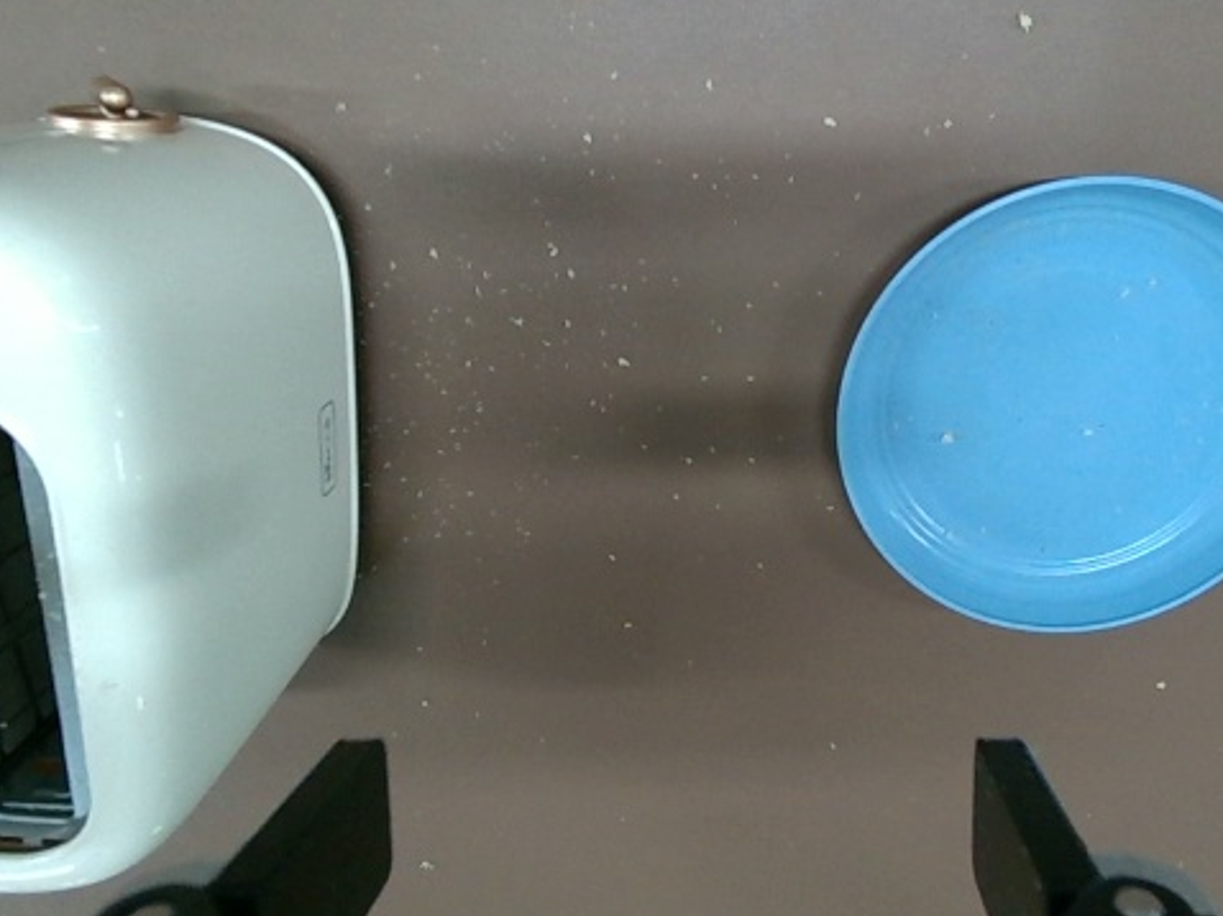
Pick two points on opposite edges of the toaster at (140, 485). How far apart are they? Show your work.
Real size ≈ 24.3 cm
Opposite edges: (140, 111), (140, 860)
Size in pixels = 860 - 111 = 749 px
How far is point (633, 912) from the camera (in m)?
0.522
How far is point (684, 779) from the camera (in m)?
0.492
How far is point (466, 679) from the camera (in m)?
0.472
